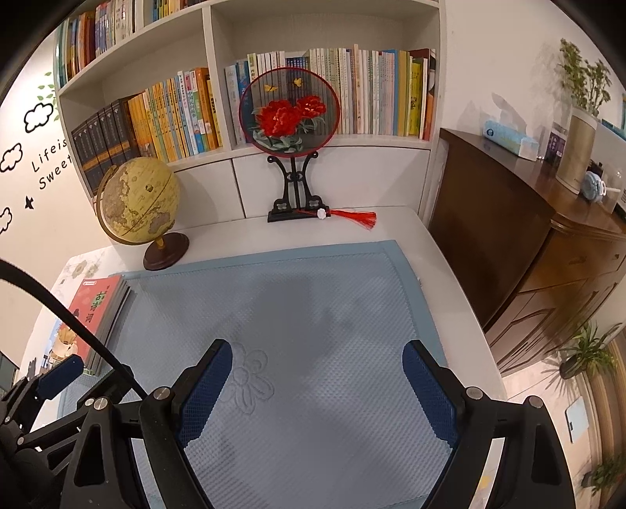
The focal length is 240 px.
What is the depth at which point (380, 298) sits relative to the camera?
405 mm

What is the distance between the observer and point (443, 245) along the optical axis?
1.973 ft

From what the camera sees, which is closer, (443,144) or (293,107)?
(293,107)

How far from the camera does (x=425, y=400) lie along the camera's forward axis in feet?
0.273

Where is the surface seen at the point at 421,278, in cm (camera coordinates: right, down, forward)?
(20.7, 0.4, 44.0)

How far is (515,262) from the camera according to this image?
322 mm

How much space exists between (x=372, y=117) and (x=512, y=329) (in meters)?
0.626

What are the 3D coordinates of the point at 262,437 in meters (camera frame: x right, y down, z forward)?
(-0.069, 0.208, 0.258)

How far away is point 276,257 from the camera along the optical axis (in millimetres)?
491

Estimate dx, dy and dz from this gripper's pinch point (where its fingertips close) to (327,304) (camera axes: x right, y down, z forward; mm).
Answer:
(18, 9, 274)

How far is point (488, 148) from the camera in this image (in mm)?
361

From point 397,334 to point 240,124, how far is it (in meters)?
0.511

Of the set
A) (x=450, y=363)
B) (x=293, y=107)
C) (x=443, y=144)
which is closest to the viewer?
(x=450, y=363)

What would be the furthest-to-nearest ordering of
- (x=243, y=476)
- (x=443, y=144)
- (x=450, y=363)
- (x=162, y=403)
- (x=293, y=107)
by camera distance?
(x=443, y=144)
(x=293, y=107)
(x=450, y=363)
(x=243, y=476)
(x=162, y=403)

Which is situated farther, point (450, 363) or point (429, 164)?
point (429, 164)

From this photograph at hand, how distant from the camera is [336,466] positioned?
229 millimetres

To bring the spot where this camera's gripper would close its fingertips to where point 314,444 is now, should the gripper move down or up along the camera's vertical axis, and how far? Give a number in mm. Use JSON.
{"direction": "down", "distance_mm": 174}

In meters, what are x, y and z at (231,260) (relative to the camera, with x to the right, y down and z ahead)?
(-0.179, -0.034, 0.492)

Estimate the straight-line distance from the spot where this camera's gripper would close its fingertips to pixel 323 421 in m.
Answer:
0.208

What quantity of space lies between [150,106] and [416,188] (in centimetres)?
73.7

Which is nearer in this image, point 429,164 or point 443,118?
point 443,118

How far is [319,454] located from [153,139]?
0.745 m

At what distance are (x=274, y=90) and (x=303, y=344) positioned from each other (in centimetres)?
47.3

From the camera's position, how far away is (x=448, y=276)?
0.442m

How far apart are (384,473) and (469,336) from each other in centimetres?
26.4

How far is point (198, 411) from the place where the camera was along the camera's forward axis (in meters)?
0.073

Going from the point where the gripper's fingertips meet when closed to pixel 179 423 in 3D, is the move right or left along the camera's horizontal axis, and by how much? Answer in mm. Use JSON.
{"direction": "left", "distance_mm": 45}
